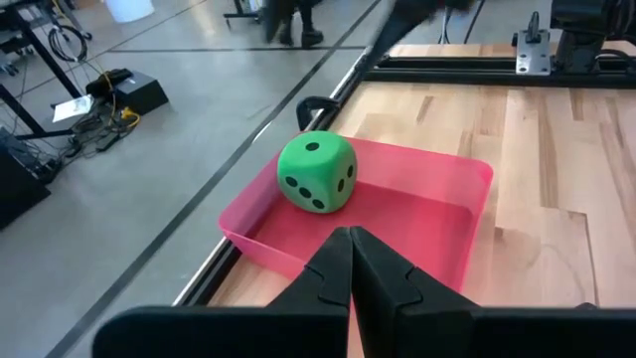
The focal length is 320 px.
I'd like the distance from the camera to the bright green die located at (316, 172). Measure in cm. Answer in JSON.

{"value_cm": 37}

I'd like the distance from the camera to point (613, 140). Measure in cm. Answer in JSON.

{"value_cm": 42}

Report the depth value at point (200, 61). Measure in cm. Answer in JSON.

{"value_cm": 361}

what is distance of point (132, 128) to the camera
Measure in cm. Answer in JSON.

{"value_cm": 273}

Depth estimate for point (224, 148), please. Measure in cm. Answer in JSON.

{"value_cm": 224}

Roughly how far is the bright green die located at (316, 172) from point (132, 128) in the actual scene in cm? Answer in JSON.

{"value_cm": 289}

